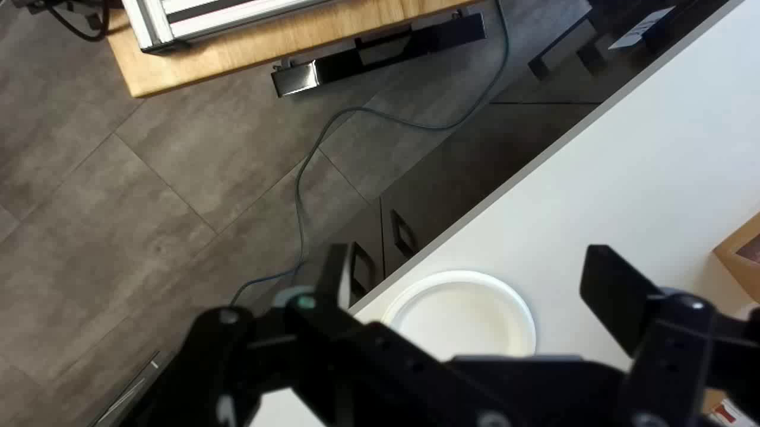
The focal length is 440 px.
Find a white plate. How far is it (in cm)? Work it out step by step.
Position in the image: (458, 313)
Endpoints: (382, 319), (529, 311)
Span in the image = √((529 - 382)² + (319 - 311)²) = 147 px
Physical span ≈ 20.3 cm
Distance from the camera = focal length × physical span / span in the image = 440 × 20.3 / 147 = 60.8 cm
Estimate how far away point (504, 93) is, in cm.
131.9
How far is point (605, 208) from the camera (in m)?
0.579
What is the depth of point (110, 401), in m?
1.374
